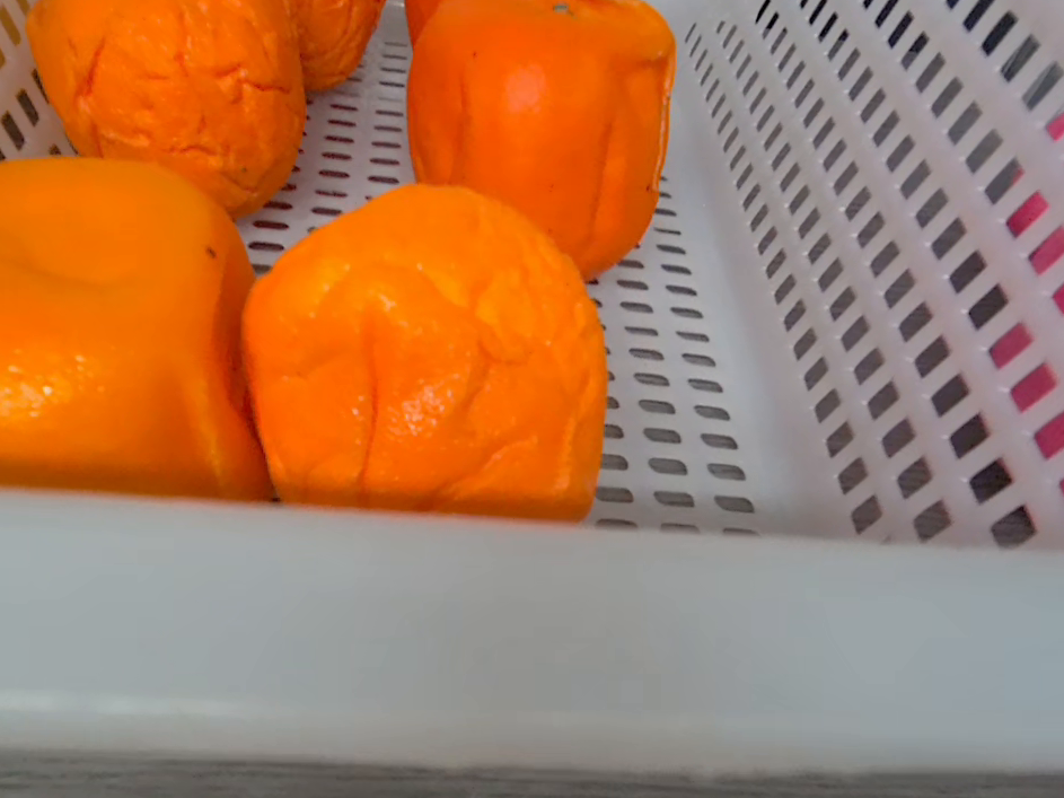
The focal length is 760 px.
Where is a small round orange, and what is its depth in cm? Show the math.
Pixel: (163, 25)
Edges: (53, 105), (298, 47)
Span in the image = sqrt((298 - 53)^2 + (105 - 47)^2) = 252 px
Real span ≈ 5.8 cm
Distance from the camera = focal length * real span / span in the image = 760 * 5.8 / 252 = 17.5 cm
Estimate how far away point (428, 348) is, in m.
0.123
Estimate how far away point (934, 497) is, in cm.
15.5
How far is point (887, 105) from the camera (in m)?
0.185
